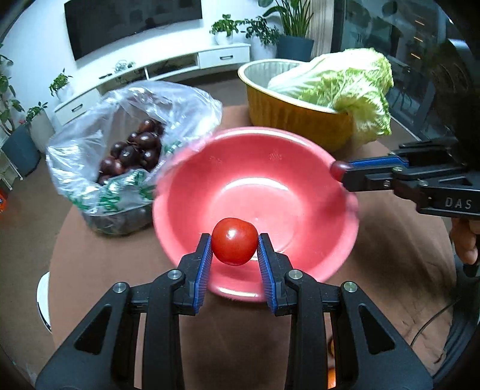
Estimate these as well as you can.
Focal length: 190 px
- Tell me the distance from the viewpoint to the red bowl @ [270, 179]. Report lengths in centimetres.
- 24.0 cm from the camera.
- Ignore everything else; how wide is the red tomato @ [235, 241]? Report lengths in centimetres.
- That'd be about 3.0 cm.
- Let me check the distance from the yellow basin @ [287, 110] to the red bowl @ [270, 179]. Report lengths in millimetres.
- About 97 mm, straight-line.
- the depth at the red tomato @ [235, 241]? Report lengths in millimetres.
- It's 107 mm away.
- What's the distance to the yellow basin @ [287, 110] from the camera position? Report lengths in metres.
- Around 0.224 m.
